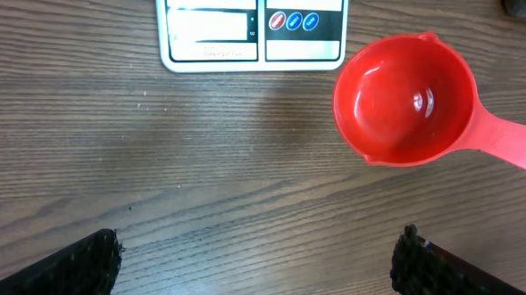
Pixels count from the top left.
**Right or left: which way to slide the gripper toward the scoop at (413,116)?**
right

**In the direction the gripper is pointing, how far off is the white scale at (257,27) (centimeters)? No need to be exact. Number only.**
17

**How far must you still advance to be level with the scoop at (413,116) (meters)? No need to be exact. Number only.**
0.08

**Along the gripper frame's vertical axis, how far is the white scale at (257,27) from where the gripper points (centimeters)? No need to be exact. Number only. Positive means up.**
5

